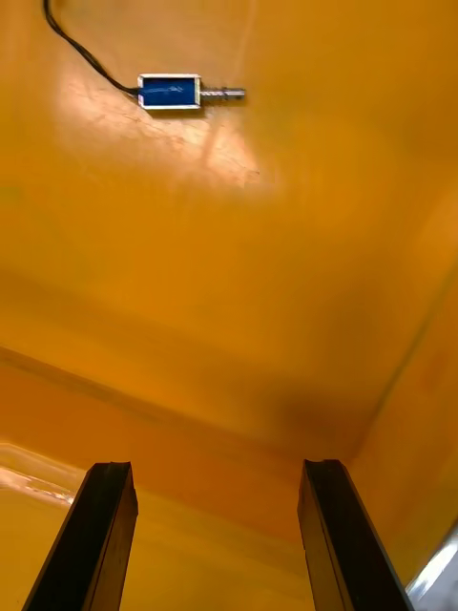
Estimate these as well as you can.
The depth at the spot at (105, 282) is 22.4 centimetres.
Behind the spot at (283, 151), at a greater camera distance, sits the spot at (96, 313), by 3.2 centimetres.
From the lens, the spot at (42, 499) is about 19.0 centimetres away.
The range from the camera to the spot at (27, 456) is 18.2 centimetres.
From the viewpoint of this photo, the spot at (117, 439) is 20.8 centimetres away.
